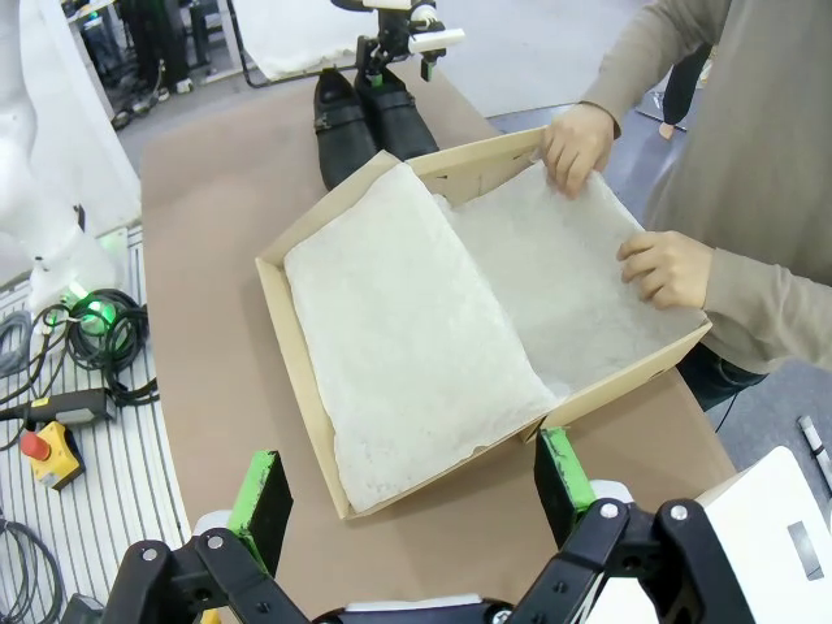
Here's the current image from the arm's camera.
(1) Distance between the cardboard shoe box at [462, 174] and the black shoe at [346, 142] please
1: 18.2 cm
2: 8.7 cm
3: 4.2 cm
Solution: 1
